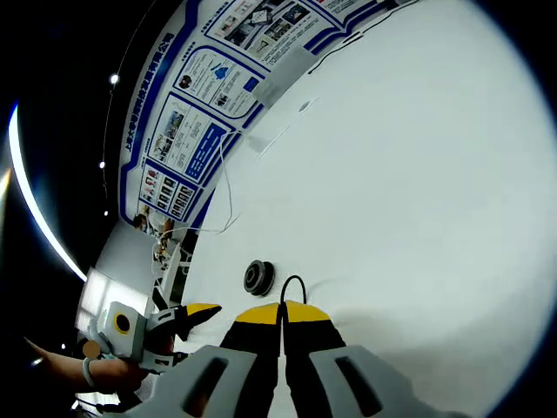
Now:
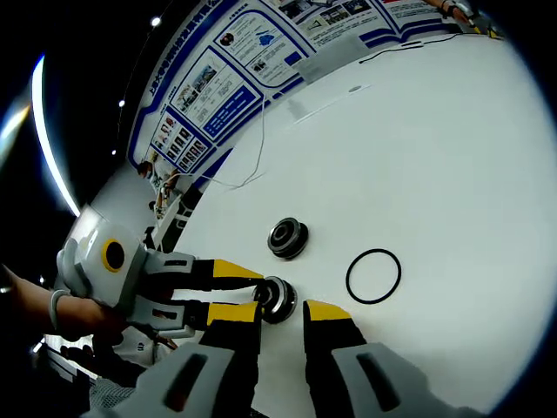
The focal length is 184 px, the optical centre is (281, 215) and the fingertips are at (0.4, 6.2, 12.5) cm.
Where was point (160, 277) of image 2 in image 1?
[157, 329]
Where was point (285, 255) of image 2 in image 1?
[260, 293]
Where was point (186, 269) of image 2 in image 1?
[172, 317]
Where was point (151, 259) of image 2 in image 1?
[149, 321]
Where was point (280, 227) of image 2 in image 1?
[250, 270]
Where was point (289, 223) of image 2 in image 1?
[255, 265]
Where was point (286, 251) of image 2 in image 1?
[258, 289]
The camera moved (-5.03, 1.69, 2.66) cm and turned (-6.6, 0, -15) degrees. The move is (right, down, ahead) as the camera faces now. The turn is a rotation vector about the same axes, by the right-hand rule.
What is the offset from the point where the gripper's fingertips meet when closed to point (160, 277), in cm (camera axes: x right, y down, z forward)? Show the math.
In image 1: (157, 329)
Lens distortion: too large to triangulate
Depth by eye ≈ 14.3 cm
Right of the camera ≈ -11.8 cm
Down from the camera ≈ 6.1 cm
Offset = (right, down, depth) - fingertips = (-11.8, 6.1, 14.3) - (0.4, 6.2, 12.5) = (-12.2, -0.1, 1.8) cm
Between the fingers? no
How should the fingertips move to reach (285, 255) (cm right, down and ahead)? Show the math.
In image 1: (260, 293)
Lens distortion: too large to triangulate
Depth by eye ≈ 18.3 cm
Right of the camera = (x - centre x) * depth / focal length = (285 - 281) * 18.3 / 184 = 0.4 cm
Down from the camera = (y - centre y) * depth / focal length = (255 - 215) * 18.3 / 184 = 4.0 cm
Offset = (right, down, depth) - fingertips = (0.4, 4.0, 18.3) - (0.4, 6.2, 12.5) = (0.0, -2.2, 5.8) cm
Between the fingers? no
